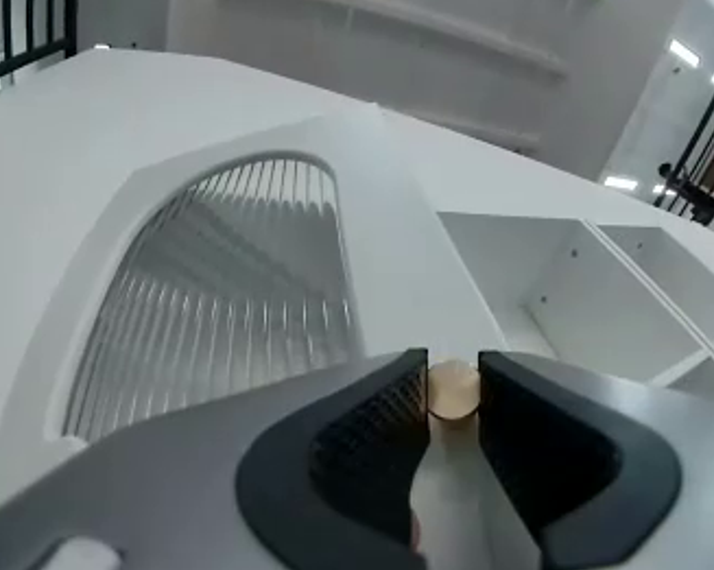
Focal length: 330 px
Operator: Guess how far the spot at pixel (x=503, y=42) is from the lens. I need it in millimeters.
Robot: 3291 mm
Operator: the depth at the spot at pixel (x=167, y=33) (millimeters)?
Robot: 2343 mm
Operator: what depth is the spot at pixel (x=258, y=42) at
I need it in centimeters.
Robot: 336.7 cm
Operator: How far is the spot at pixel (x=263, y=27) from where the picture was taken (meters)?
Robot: 3.230 m
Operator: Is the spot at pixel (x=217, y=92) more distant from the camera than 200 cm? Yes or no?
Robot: No
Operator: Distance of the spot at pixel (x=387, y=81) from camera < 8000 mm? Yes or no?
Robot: Yes
